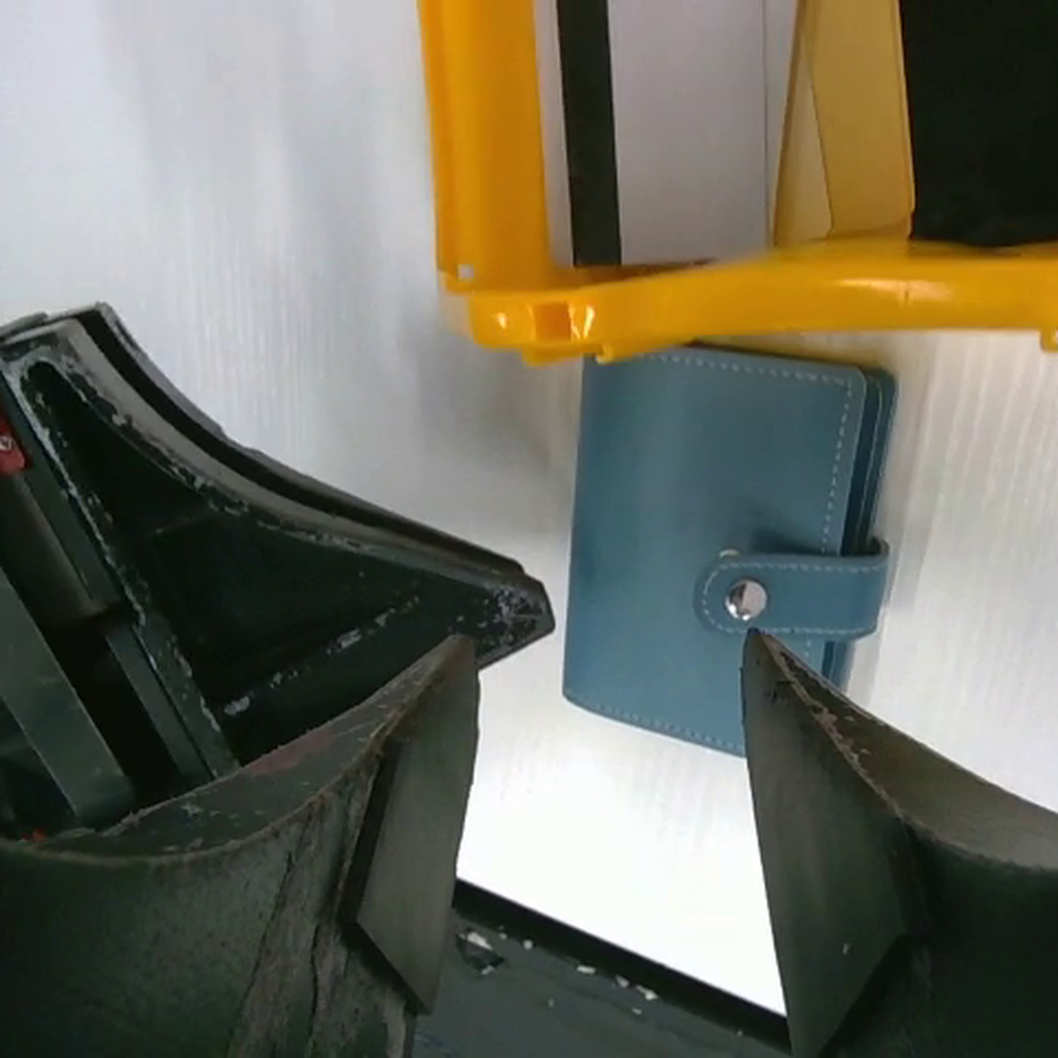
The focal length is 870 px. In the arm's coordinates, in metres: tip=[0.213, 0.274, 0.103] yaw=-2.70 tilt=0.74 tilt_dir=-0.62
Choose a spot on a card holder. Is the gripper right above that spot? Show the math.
Card holder: at (728, 463)
Going straight down, the gripper lands at: (733, 554)
Error right in the image: about -0.004 m
Error up in the image: about 0.023 m
Image right, in the arm's axes = (cos(yaw), sin(yaw)) = (cos(-2.70), sin(-2.70)) = (-0.904, -0.427)
Image up, in the arm's axes = (-sin(yaw), cos(yaw)) = (0.427, -0.904)
Move = error right * image right + error up * image up = -0.004 * (-0.904, -0.427) + 0.023 * (0.427, -0.904) = (0.013, -0.019) m
New position = tip + move = (0.213, 0.274) + (0.013, -0.019) = (0.226, 0.255) m
Length of the move = sqrt(0.013^2 + (-0.019)^2) = 0.023 m
Lined up (within 0.02 m)? 0.023 >= 0.02, so no
